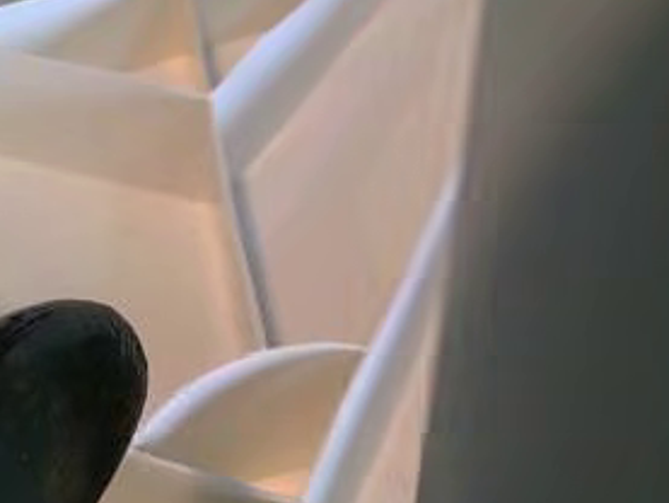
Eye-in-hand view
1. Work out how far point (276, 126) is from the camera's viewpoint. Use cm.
26.0 centimetres
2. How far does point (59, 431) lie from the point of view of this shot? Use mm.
81 millimetres
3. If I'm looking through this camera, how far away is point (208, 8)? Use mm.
308 millimetres
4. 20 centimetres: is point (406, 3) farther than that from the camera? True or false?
true
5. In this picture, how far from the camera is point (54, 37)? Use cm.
28.4 centimetres
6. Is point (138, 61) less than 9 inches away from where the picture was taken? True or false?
false
